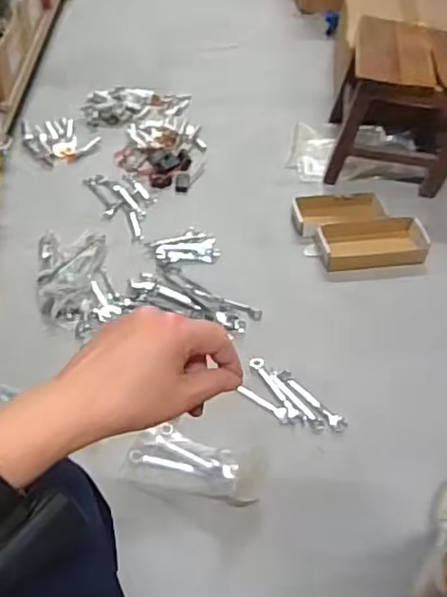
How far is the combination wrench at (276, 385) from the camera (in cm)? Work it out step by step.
Edge pixels: (250, 359), (297, 416)
True span across the line of sight ≈ 13.1 cm
Apparent span = sqrt((297 - 250)^2 + (416 - 359)^2) = 74 px
Focal length ≈ 630 px
Distance from the camera = focal length * true span / apparent span = 630 * 13.1 / 74 = 111.5 cm
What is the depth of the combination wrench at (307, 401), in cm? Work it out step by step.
Edge pixels: (276, 373), (345, 430)
True span across the line of sight ≈ 15.7 cm
Apparent span = sqrt((345 - 276)^2 + (430 - 373)^2) = 89 px
Distance from the camera = focal length * true span / apparent span = 630 * 15.7 / 89 = 111.1 cm
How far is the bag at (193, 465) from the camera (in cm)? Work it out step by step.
Edge pixels: (127, 451), (262, 479)
True span across the line of sight ≈ 21.4 cm
Apparent span = sqrt((262 - 127)^2 + (479 - 451)^2) = 138 px
Distance from the camera = focal length * true span / apparent span = 630 * 21.4 / 138 = 97.7 cm
